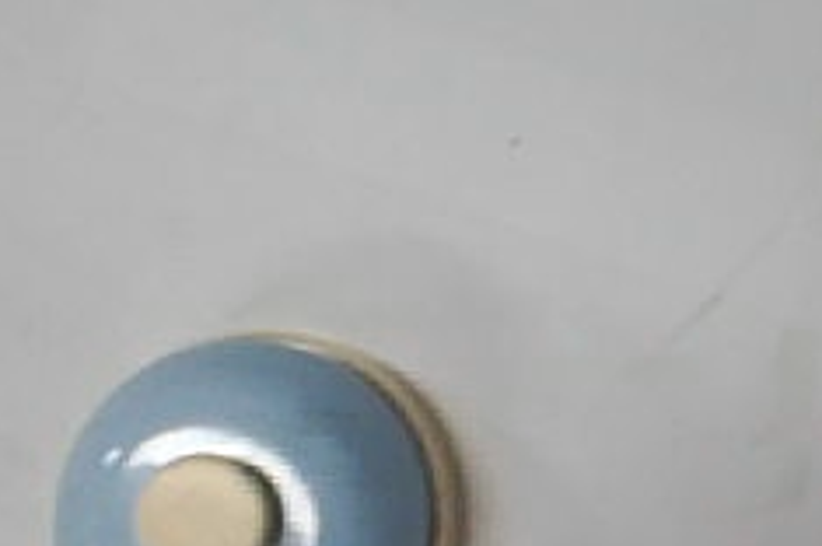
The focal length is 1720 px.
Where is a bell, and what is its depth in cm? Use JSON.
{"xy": [253, 519], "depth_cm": 25.7}
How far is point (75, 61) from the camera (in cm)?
31.3
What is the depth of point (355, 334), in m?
0.300
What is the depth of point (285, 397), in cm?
26.7
